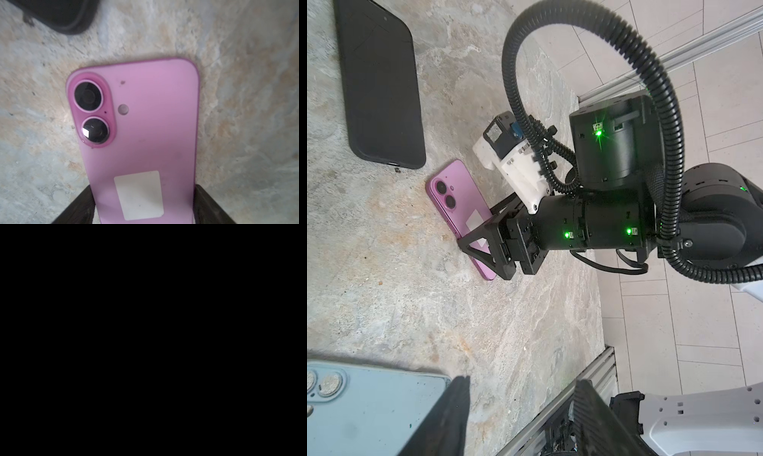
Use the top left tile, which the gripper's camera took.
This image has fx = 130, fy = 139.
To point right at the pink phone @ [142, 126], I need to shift 0 centimetres to the right and 5 centimetres up.
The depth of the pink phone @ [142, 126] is 7 centimetres.
